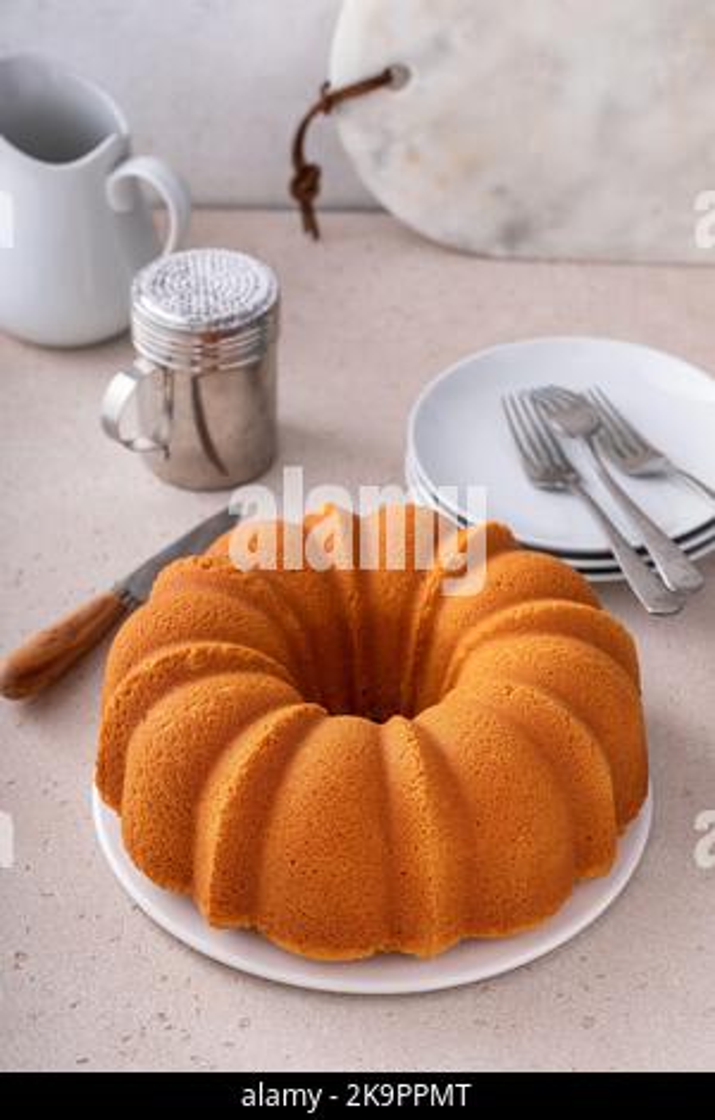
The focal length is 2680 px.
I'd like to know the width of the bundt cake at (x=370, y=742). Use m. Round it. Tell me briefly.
Measured across, the bundt cake at (x=370, y=742) comes to 0.2 m.
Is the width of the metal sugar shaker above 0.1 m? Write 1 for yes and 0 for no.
0
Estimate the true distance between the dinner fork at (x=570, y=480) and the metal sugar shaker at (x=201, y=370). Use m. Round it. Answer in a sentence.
The actual distance between the dinner fork at (x=570, y=480) and the metal sugar shaker at (x=201, y=370) is close to 0.2 m.
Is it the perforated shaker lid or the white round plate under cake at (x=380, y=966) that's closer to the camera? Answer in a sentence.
Between the perforated shaker lid and the white round plate under cake at (x=380, y=966), the one more in the foreground is the white round plate under cake.
